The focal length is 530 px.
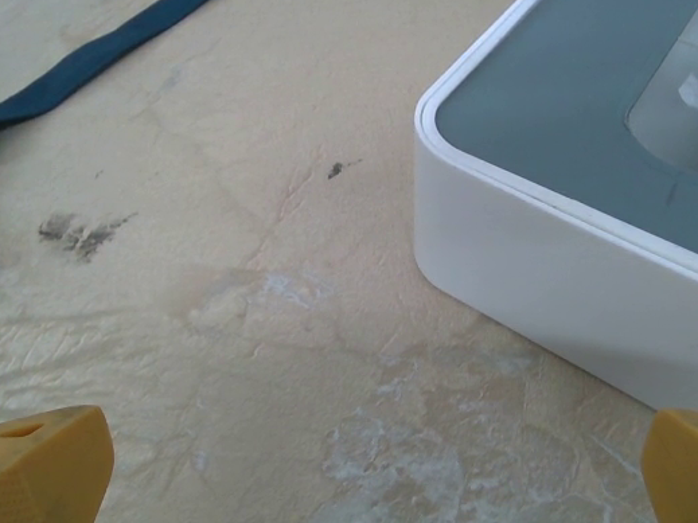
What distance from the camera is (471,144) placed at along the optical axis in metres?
0.127

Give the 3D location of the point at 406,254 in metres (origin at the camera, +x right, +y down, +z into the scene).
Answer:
(0.020, -0.002, 0.183)

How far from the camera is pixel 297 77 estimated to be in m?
0.244

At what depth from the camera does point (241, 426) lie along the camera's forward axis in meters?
0.154

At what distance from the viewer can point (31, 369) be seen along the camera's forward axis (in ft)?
0.558

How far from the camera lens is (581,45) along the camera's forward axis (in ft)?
0.476

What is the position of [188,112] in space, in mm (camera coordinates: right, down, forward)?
(-71, -66, 235)

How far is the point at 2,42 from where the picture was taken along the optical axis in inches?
11.00

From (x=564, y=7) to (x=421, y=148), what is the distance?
7.3cm

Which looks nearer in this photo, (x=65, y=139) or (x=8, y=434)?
(x=8, y=434)

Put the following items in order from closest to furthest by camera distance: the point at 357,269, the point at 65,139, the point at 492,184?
the point at 492,184
the point at 357,269
the point at 65,139

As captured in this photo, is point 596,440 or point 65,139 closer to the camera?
point 596,440

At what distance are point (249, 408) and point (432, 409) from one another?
0.174ft

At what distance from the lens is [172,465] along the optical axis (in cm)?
14.9

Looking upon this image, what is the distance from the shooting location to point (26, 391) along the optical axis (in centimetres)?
16.6

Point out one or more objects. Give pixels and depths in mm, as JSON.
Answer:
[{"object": "loose bag strap", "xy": [81, 58], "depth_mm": 262}]

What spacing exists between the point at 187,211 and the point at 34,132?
93 millimetres
